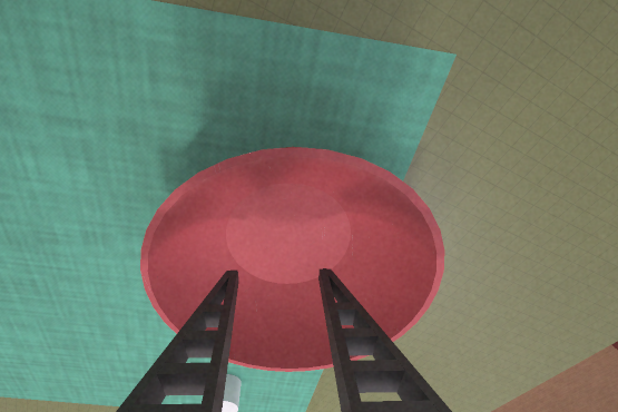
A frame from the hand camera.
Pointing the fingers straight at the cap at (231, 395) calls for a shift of 0.04 m left and 0.15 m down.
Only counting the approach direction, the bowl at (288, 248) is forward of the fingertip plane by 0.03 m.
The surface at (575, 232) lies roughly 0.17 m from the fingertips.
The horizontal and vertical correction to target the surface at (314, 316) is 0.02 m right and 0.05 m down.
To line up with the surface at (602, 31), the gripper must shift right.
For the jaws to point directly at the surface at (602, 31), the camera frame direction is up.
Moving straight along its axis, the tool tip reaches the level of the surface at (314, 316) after 0.02 m.
